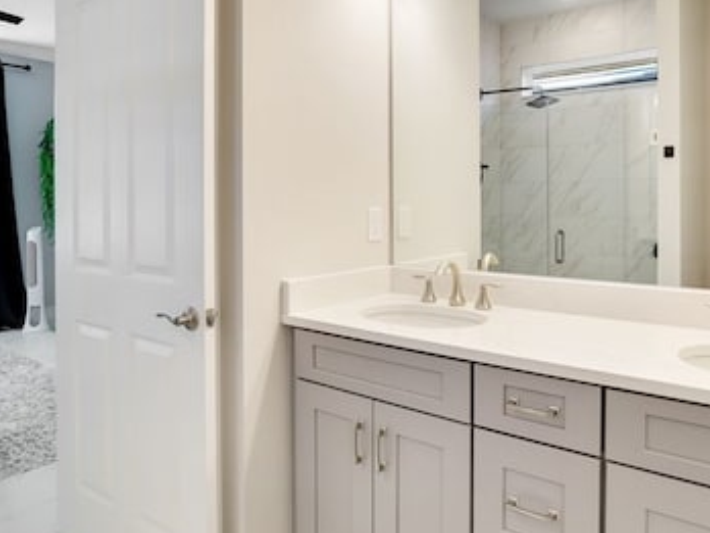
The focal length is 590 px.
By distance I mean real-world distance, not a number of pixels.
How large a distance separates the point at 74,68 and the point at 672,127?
1904mm

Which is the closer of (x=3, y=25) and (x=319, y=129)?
(x=319, y=129)

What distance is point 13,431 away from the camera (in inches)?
127

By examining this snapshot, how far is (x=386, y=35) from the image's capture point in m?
2.09

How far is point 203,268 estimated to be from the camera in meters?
1.61

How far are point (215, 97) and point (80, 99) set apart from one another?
2.10ft

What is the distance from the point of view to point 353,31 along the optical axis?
1.97 metres

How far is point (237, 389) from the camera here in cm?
174

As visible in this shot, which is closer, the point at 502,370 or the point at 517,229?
the point at 502,370

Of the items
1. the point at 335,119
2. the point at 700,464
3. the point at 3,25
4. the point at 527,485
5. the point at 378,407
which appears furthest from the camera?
the point at 3,25

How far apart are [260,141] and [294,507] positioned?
3.65 ft

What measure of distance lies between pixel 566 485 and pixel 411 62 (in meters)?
1.49

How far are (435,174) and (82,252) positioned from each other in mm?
1238

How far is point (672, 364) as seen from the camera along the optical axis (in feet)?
4.08

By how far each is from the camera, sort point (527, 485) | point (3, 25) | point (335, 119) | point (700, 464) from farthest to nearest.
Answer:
point (3, 25)
point (335, 119)
point (527, 485)
point (700, 464)

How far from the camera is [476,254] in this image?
207 cm

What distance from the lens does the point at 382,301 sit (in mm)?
2045

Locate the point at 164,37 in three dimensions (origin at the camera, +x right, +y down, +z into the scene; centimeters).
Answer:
(-54, -65, 165)

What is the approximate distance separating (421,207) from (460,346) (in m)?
0.84

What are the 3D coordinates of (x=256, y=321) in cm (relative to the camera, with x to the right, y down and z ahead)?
(-28, 15, 173)

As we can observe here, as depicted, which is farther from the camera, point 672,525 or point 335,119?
point 335,119

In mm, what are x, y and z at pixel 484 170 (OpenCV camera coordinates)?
(464, -347, 2056)

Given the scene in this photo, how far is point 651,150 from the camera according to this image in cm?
165
